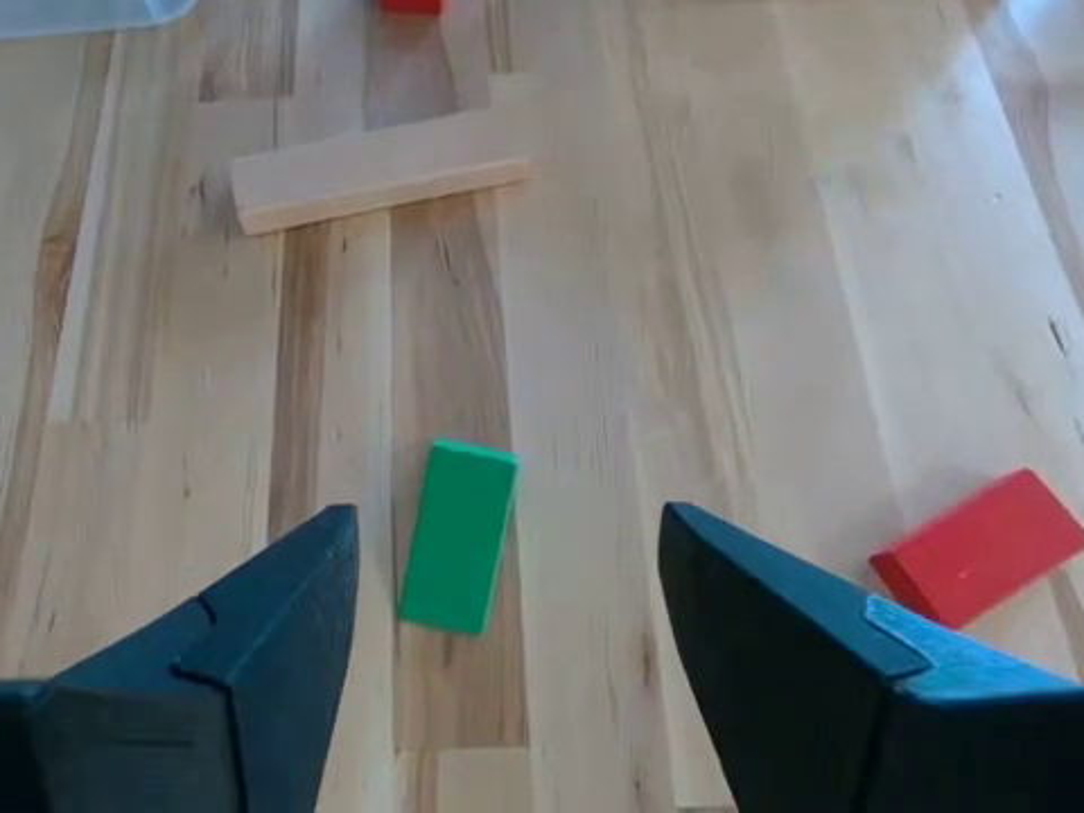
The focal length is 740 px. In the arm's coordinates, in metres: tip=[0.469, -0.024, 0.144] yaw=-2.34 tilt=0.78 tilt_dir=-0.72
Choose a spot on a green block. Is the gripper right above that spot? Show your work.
Green block: at (450, 577)
Where the gripper would land: (498, 644)
Gap right in the picture ~ -0.016 m
Gap up in the picture ~ 0.021 m
Picture right, in the arm's axes = (cos(yaw), sin(yaw)) = (cos(-2.34), sin(-2.34)) = (-0.696, -0.718)
Picture up, in the arm's axes = (-sin(yaw), cos(yaw)) = (0.718, -0.696)
Move = gap right * picture right + gap up * picture up = -0.016 * (-0.696, -0.718) + 0.021 * (0.718, -0.696) = (0.026, -0.003) m
Target = tip + move = (0.469, -0.024) + (0.026, -0.003) = (0.495, -0.027) m
Length of the move = sqrt(0.026**2 + (-0.003)**2) = 0.026 m
Lined up (within 0.02 m)? 0.026 >= 0.02, so no
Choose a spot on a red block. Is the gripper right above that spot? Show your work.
Red block: at (1008, 534)
Where the gripper would land: (498, 644)
Gap right in the picture ~ 0.170 m
Gap up in the picture ~ 0.034 m
Picture right, in the arm's axes = (cos(yaw), sin(yaw)) = (cos(-2.34), sin(-2.34)) = (-0.696, -0.718)
Picture up, in the arm's axes = (-sin(yaw), cos(yaw)) = (0.718, -0.696)
Move = gap right * picture right + gap up * picture up = 0.170 * (-0.696, -0.718) + 0.034 * (0.718, -0.696) = (-0.094, -0.146) m
Target = tip + move = (0.469, -0.024) + (-0.094, -0.146) = (0.375, -0.170) m
Length of the move = sqrt((-0.094)**2 + (-0.146)**2) = 0.174 m
Lined up (within 0.02 m)? 0.174 >= 0.02, so no
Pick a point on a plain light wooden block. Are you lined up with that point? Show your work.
Plain light wooden block: at (371, 170)
Where the gripper would land: (498, 644)
Gap right in the picture ~ -0.049 m
Gap up in the picture ~ 0.185 m
Picture right, in the arm's axes = (cos(yaw), sin(yaw)) = (cos(-2.34), sin(-2.34)) = (-0.696, -0.718)
Picture up, in the arm's axes = (-sin(yaw), cos(yaw)) = (0.718, -0.696)
Move = gap right * picture right + gap up * picture up = -0.049 * (-0.696, -0.718) + 0.185 * (0.718, -0.696) = (0.167, -0.094) m
Target = tip + move = (0.469, -0.024) + (0.167, -0.094) = (0.636, -0.118) m
Length of the move = sqrt(0.167**2 + (-0.094)**2) = 0.192 m
Lined up (within 0.02 m)? 0.192 >= 0.02, so no
